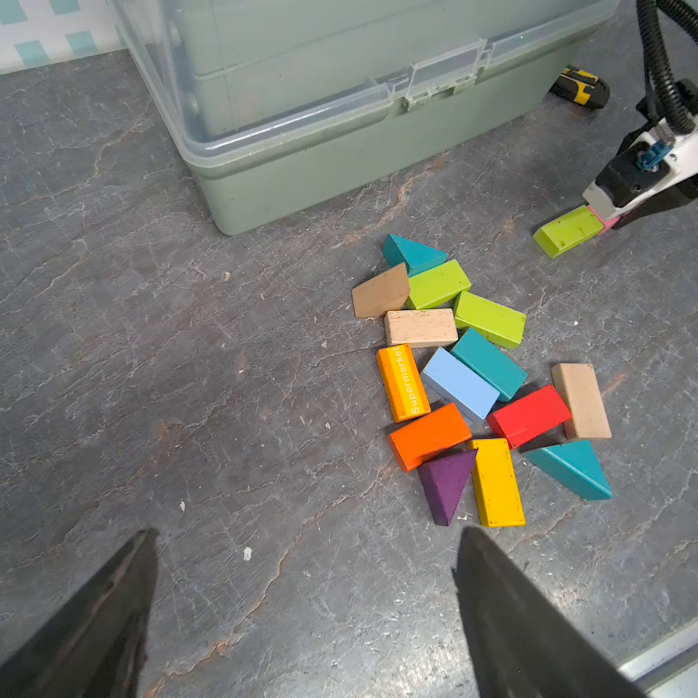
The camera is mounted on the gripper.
the purple triangle side relative to gripper (left/right):
Right
the lime green block near (x=501, y=323) lateral displacement from the gripper axis:
6.8 inches to the right
the yellow bar near (x=396, y=357) ahead of fingertips along the tool axis:
8.9 inches
distance camera to the purple triangle:
11.2 inches
